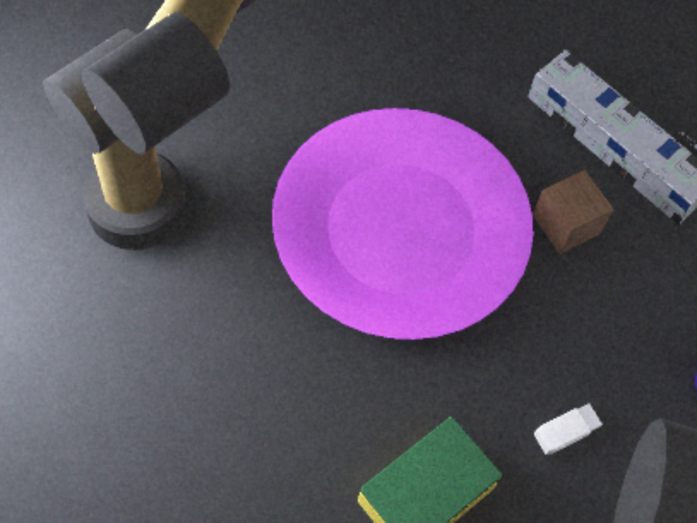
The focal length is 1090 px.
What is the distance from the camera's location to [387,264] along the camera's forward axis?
0.922 metres

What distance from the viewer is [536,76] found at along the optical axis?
98.0 centimetres

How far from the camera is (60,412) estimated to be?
2.803 feet

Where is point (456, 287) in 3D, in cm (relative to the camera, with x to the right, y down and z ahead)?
(9.1, 2.1, 91.3)

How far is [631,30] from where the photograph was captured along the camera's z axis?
41.60 inches

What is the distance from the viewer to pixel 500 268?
0.914 metres

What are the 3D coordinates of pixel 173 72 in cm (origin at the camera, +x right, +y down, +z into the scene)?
(-10.7, -11.5, 66.7)

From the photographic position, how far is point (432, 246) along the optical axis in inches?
36.71

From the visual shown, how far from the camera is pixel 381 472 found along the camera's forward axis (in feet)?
2.657

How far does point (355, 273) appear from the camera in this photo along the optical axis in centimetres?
91.7

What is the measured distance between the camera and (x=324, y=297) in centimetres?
89.0
